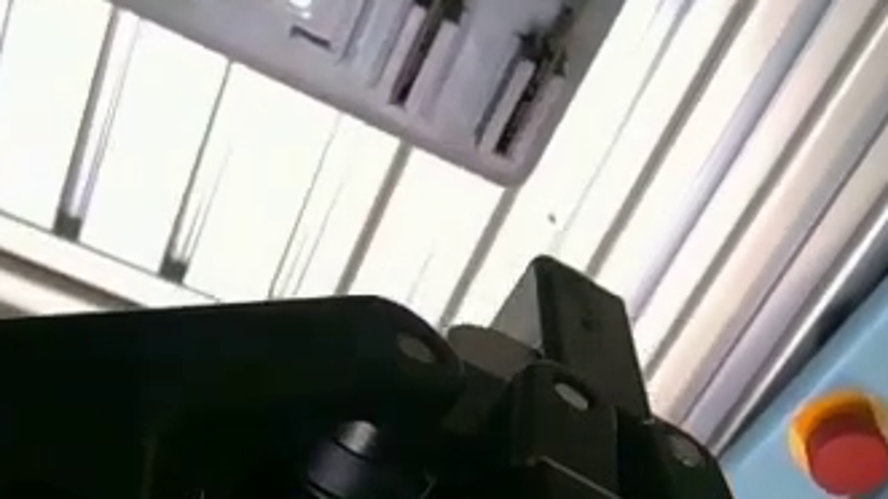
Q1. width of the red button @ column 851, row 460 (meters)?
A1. 0.028 m

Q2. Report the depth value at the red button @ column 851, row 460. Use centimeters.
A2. 36.7 cm

